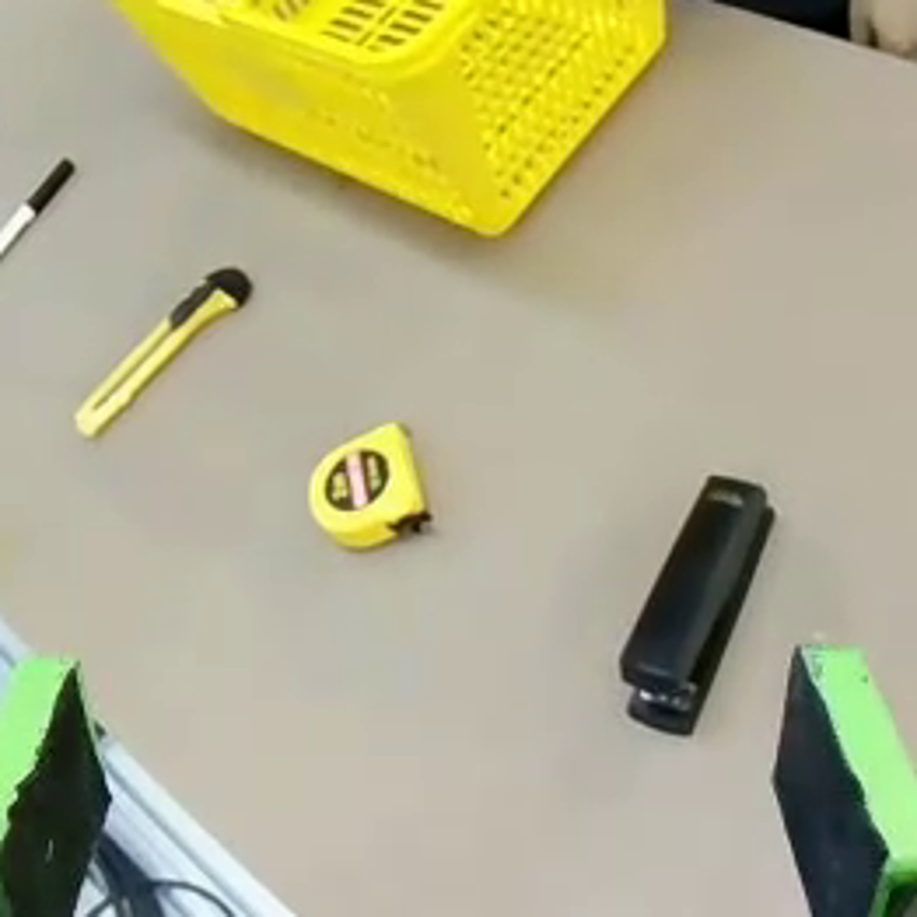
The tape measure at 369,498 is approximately 2.3 inches in width.
